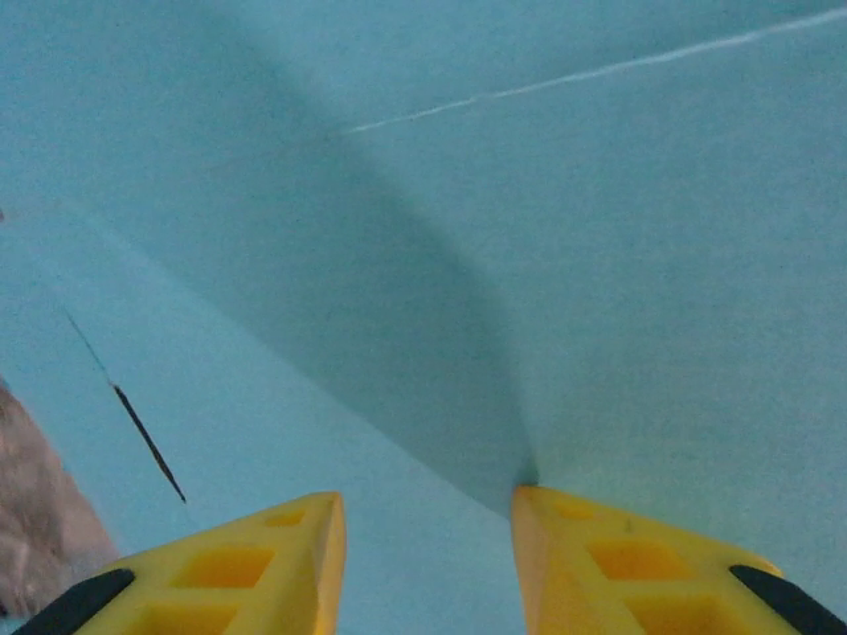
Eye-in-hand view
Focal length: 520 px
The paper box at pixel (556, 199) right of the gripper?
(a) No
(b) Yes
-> b
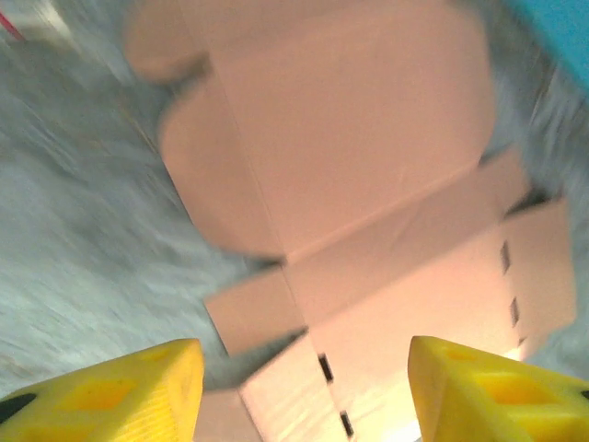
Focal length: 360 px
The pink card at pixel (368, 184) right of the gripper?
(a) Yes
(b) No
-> a
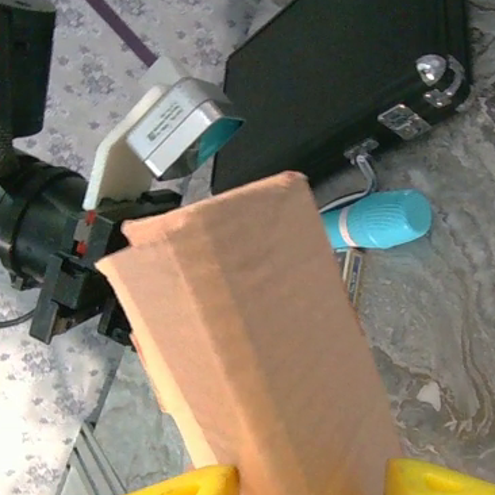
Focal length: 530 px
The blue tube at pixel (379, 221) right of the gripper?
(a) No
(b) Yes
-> b
